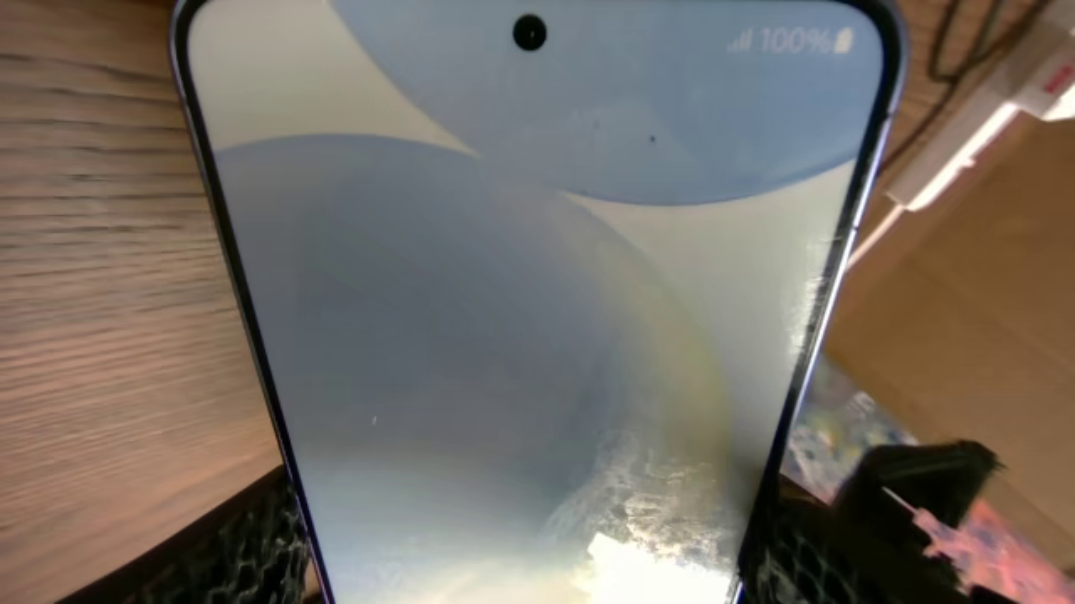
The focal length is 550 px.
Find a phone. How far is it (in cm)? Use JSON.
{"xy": [540, 185], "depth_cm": 6.2}
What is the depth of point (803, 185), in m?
0.060
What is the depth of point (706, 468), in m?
0.081
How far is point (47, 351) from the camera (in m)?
0.128
